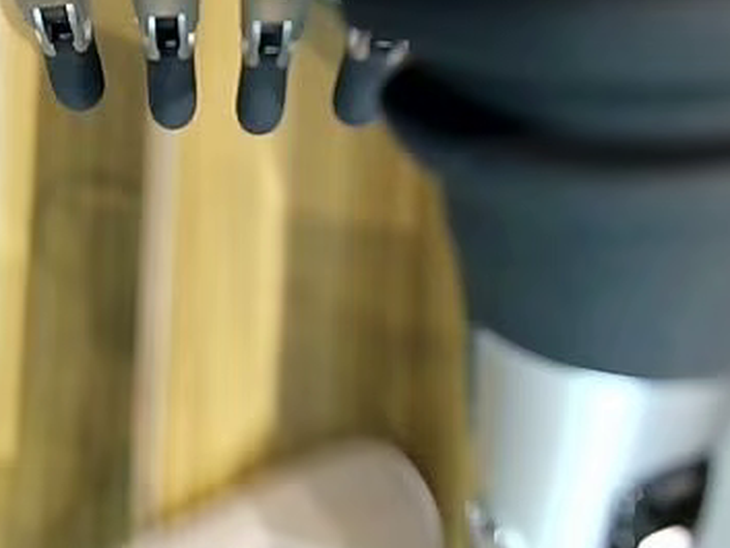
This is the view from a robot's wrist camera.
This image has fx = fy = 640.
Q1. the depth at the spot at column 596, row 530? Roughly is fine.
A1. About 0.10 meters.

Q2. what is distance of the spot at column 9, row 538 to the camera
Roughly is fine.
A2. I'd estimate 0.36 meters.

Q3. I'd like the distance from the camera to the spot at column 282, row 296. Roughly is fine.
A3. 0.31 meters or so.

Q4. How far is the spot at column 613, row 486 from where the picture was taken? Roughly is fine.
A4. About 0.09 meters from the camera.

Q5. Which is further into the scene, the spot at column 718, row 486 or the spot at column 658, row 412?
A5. the spot at column 718, row 486

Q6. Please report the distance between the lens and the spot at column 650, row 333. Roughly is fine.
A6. 0.07 meters from the camera.

